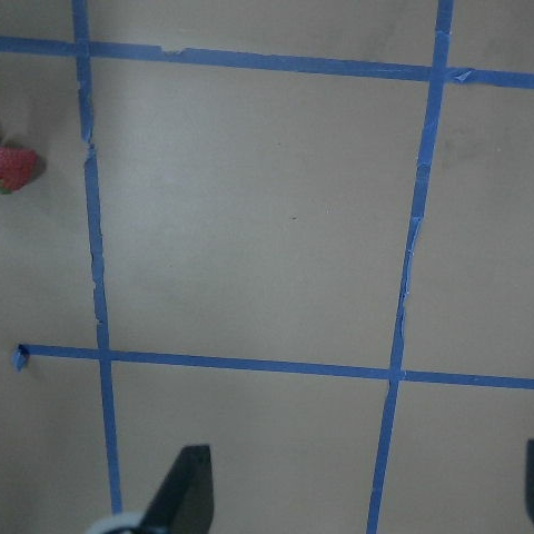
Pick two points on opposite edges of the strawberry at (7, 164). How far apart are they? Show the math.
Physical size ≈ 3.1 cm
Edges: (7, 148), (7, 193)
Size in pixels = 193 - 148 = 45 px
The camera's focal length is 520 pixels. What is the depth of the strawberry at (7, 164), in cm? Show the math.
Distance from the camera = focal length · physical size / size in pixels = 520 · 3.1 / 45 = 35.8 cm
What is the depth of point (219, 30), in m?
0.347
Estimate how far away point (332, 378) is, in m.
0.438
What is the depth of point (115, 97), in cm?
36.2
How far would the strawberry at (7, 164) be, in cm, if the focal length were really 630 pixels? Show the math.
Distance from the camera = focal length · physical size / size in pixels = 630 · 3.1 / 45 = 43.4 cm
